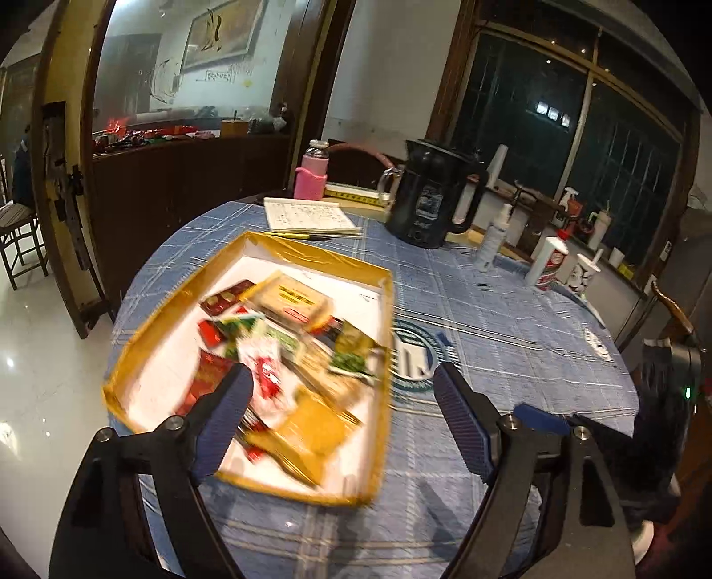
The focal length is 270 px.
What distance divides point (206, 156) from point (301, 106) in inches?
27.70

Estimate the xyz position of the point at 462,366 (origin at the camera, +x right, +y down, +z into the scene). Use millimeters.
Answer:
(157, 98, 326)

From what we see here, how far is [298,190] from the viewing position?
70.9cm

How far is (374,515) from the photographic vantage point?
163 mm

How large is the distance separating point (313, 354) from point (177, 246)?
358 mm

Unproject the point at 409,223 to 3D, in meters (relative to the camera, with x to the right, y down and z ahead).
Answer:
(0.150, -0.155, 0.593)

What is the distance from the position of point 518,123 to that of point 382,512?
1977 mm

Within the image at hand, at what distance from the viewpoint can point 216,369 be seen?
20.8cm

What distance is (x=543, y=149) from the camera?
1200 mm

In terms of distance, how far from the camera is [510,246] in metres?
1.005

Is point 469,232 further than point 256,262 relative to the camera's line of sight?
Yes

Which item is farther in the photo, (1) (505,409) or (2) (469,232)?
(2) (469,232)

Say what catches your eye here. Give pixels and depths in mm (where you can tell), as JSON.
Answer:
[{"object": "notebook", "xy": [307, 215], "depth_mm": 594}, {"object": "shallow yellow-rimmed tray", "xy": [312, 257], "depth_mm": 403}, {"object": "yellow pen", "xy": [294, 235]}, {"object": "yellow biscuit pack", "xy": [294, 299], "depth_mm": 323}, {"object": "pink bottle", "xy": [312, 176], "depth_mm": 675}, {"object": "dark red bar", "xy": [227, 297], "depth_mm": 306}]

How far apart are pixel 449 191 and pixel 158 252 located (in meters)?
0.618

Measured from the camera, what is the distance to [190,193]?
1.162m

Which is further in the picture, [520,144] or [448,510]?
[520,144]

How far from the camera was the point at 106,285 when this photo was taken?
0.965m

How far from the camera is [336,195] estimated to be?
2.831ft
